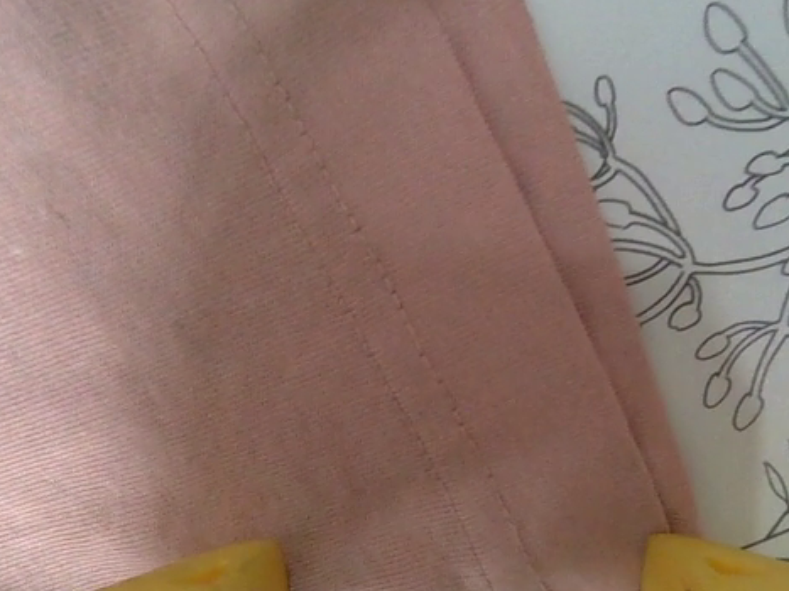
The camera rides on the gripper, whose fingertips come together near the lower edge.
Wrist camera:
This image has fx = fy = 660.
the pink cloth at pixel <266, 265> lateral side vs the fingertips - left
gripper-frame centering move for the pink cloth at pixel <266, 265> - left by 2.6 cm, then up by 4.1 cm
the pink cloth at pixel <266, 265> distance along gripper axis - 1.2 cm
